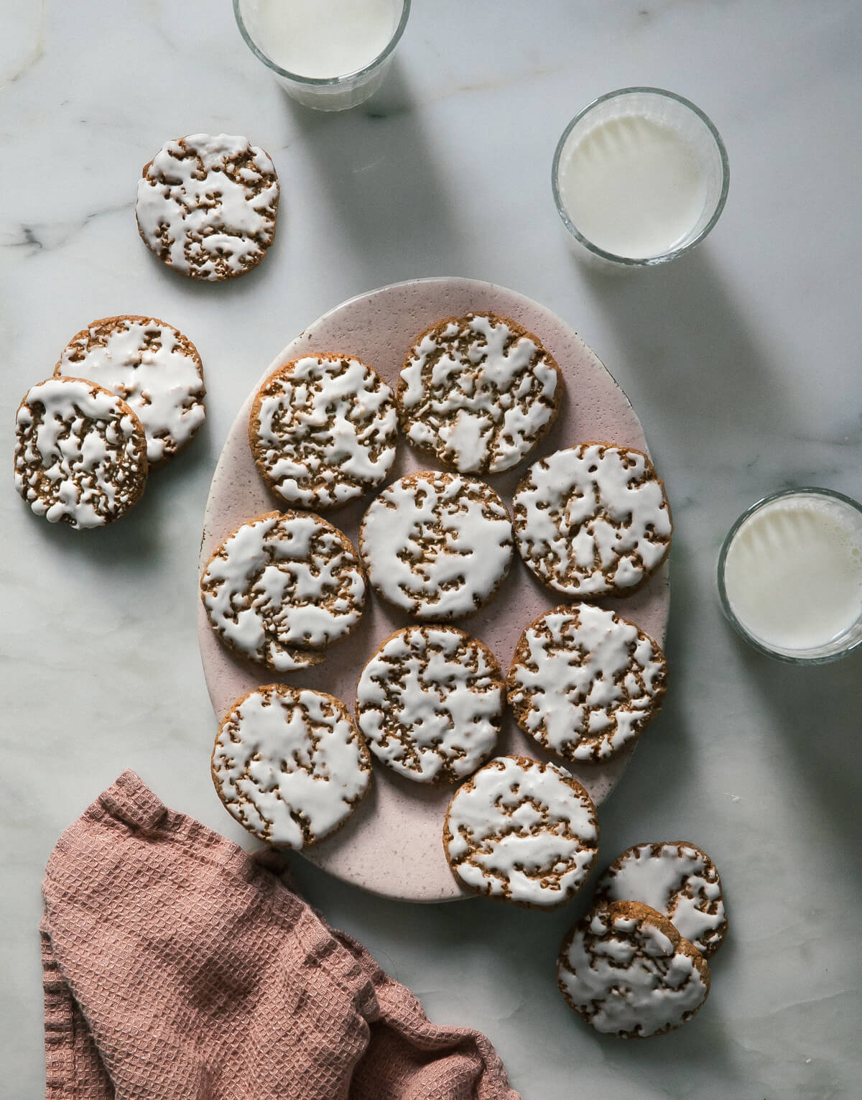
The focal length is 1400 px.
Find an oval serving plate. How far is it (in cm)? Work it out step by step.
Pixel: (238, 494)
Endpoints: (383, 894), (457, 279)
Apparent size = sqrt((457 - 383)**2 + (894 - 279)**2) = 619 px
True size ~ 27.9 cm
Distance from the camera = focal length * true size / apparent size = 1400 * 27.9 / 619 = 63.1 cm
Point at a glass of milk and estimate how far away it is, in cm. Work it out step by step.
Pixel: (640, 176)
Endpoints: (605, 262), (673, 95)
Apparent size = sqrt((673 - 605)**2 + (262 - 95)**2) = 180 px
True size ~ 8.2 cm
Distance from the camera = focal length * true size / apparent size = 1400 * 8.2 / 180 = 63.8 cm
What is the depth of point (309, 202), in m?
0.66
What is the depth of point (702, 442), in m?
0.66
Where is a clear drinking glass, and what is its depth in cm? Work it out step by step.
Pixel: (662, 117)
Endpoints: (600, 97), (704, 236)
Apparent size = sqrt((704 - 600)**2 + (236 - 97)**2) = 174 px
True size ~ 7.8 cm
Distance from the camera = focal length * true size / apparent size = 1400 * 7.8 / 174 = 62.8 cm
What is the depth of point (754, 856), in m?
0.66
